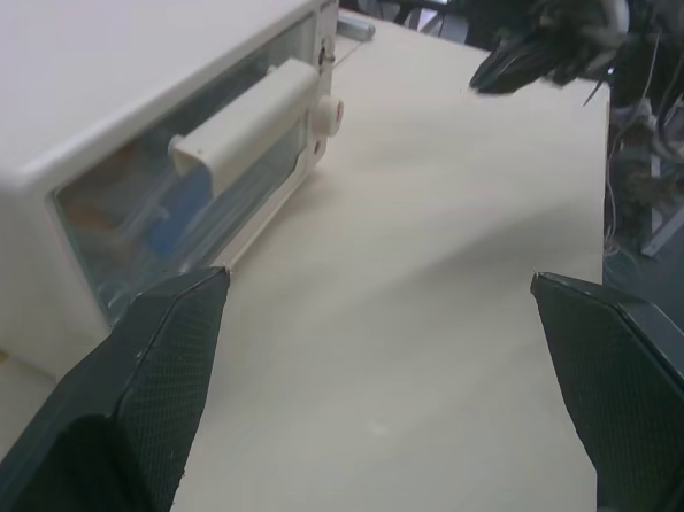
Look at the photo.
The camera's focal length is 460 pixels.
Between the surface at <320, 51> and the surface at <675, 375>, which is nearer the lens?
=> surface at <675, 375>
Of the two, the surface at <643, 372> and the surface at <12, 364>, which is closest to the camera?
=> surface at <643, 372>
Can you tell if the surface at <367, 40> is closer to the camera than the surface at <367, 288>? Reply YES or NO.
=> NO
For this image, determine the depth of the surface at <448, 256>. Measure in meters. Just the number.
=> 0.390
